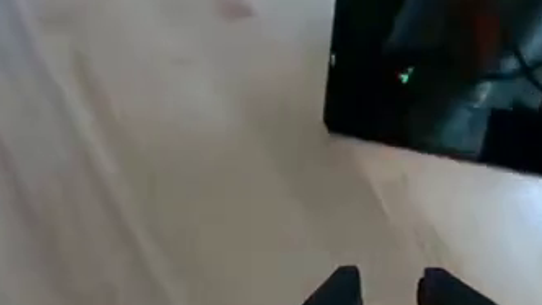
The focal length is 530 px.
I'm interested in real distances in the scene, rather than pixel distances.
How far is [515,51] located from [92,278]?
0.557ft

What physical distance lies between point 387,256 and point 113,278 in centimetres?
10.4

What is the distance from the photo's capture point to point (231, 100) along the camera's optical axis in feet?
0.797

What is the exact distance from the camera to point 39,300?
185 mm

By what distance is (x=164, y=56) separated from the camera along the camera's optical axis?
0.822 ft

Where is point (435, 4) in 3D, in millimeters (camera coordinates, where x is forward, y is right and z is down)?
(201, 63, -57)

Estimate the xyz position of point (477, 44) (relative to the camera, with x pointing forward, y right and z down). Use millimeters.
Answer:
(193, 77, -40)

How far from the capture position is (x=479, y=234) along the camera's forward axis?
0.733 ft

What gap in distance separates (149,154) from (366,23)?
102 millimetres

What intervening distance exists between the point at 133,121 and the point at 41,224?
54 mm

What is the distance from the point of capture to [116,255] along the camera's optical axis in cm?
19.7

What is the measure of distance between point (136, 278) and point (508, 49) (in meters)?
0.157

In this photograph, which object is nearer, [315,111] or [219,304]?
[219,304]

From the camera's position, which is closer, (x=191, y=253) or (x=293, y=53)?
(x=191, y=253)

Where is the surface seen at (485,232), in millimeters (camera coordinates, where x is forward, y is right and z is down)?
(224, 96, 35)

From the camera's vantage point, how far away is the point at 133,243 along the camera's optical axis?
0.657 ft

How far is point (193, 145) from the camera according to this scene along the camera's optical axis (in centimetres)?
22.7

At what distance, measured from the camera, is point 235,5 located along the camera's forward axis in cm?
27.6

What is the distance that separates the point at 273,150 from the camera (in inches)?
9.10

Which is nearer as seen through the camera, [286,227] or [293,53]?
[286,227]

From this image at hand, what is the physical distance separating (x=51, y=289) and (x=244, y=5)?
0.161 metres
